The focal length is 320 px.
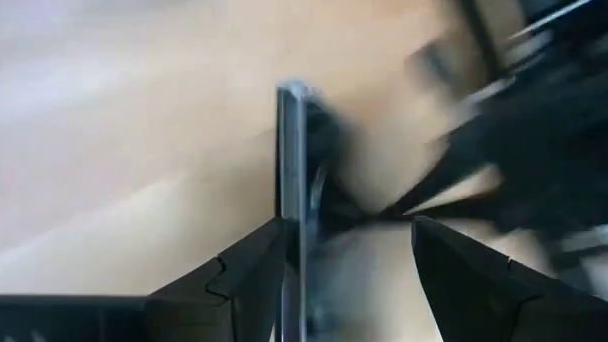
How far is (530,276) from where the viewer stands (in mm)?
63

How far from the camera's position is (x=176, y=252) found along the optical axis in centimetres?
16.6

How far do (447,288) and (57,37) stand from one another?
0.632 ft

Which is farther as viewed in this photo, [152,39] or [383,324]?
[383,324]

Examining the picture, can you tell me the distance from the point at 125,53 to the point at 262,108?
8.2 cm

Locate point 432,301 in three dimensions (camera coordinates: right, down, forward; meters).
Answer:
(0.036, 0.036, 0.089)

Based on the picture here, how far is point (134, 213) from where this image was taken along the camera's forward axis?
15.8 centimetres

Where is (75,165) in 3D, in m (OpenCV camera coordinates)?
(-0.104, -0.002, 0.148)

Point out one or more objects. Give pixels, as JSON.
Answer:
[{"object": "case", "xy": [292, 181]}]

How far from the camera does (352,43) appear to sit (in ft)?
0.928

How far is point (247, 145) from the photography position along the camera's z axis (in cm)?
20.3

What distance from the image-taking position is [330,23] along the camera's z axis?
0.888 ft

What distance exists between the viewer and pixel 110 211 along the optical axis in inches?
6.01

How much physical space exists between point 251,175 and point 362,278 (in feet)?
0.361

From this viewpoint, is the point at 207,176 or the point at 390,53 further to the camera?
the point at 390,53

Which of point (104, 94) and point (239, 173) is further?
point (239, 173)

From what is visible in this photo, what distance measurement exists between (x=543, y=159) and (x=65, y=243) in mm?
227

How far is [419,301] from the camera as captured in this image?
269 millimetres
